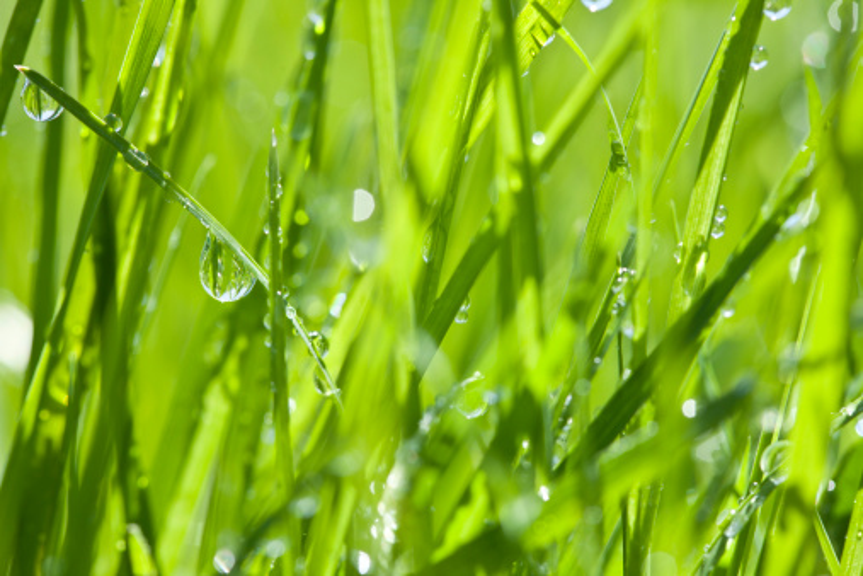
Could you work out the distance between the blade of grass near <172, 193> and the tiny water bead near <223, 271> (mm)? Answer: 9 mm
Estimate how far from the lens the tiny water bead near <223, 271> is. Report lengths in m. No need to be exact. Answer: 0.08 m
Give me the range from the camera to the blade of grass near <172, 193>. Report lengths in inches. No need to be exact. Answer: 3 in
